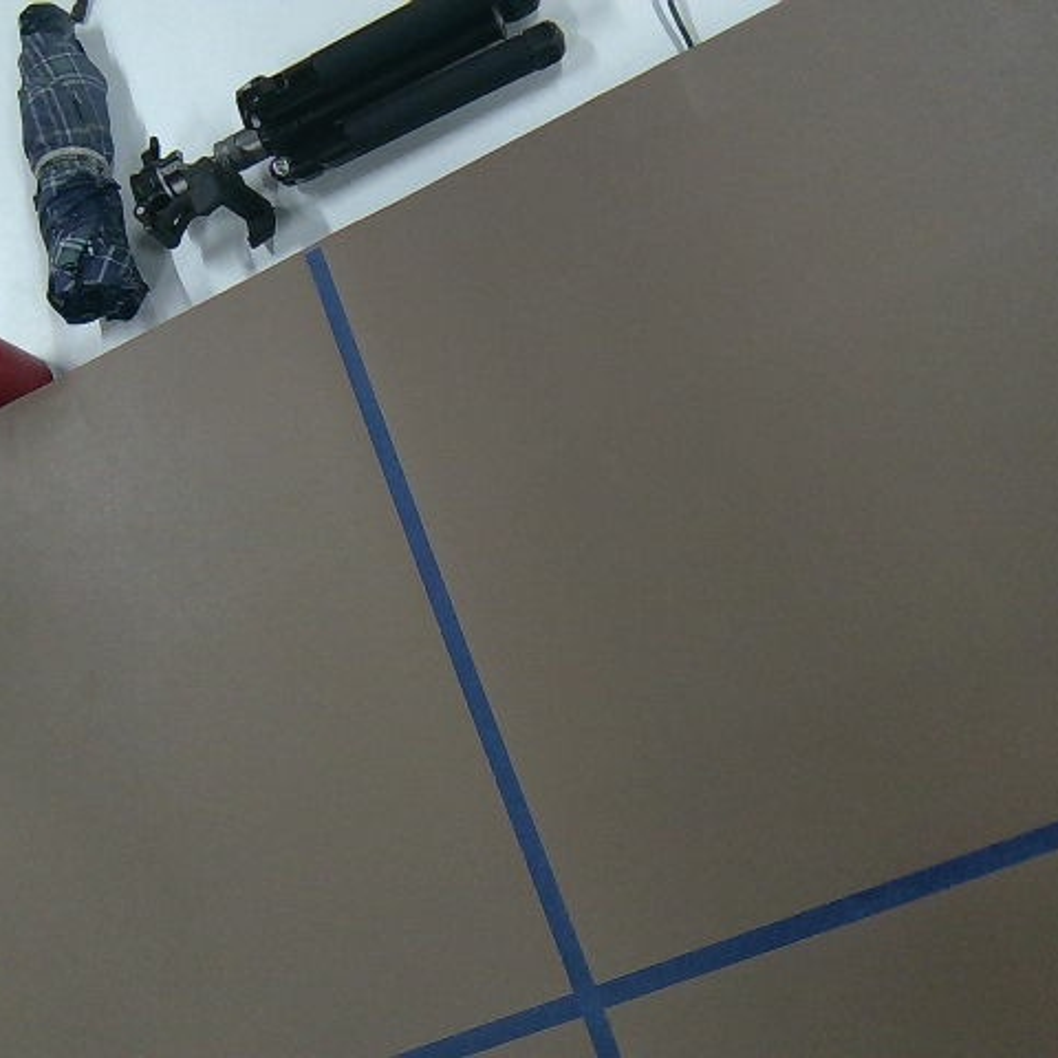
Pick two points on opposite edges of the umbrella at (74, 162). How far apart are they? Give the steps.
True size ≈ 5.2 cm
Edges: (34, 169), (113, 156)
Size in pixels = √((113 − 34)² + (169 − 156)²) = 80 px
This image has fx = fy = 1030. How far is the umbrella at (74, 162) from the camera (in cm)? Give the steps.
Distance = focal length × true size / size in pixels = 1030 × 5.2 / 80 = 67.0 cm
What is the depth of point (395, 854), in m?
0.485
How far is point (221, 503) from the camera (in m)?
0.546
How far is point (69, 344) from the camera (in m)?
0.712
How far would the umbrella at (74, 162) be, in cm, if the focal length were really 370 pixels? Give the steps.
Distance = focal length × true size / size in pixels = 370 × 5.2 / 80 = 24.1 cm
